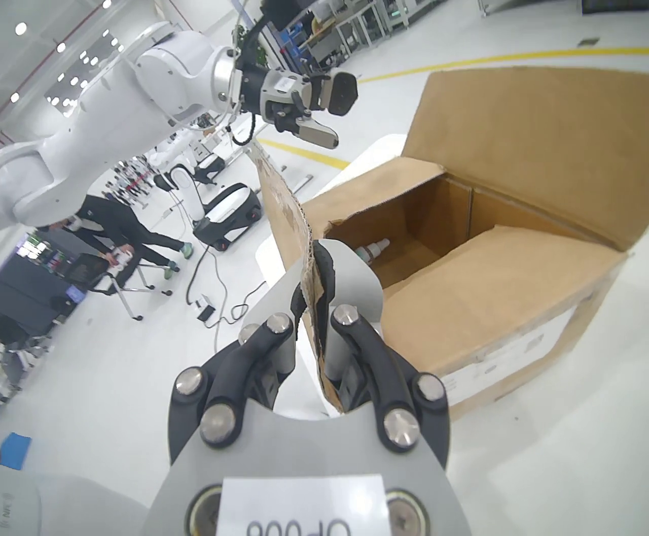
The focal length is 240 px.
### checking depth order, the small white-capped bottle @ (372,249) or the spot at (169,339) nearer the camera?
the small white-capped bottle @ (372,249)

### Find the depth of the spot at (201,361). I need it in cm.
155.9 cm

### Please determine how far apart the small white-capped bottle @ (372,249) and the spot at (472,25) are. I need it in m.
3.688 m

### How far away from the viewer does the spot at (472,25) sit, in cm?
242.3 cm

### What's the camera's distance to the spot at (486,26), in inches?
88.1 in

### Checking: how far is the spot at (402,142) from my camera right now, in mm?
697 mm

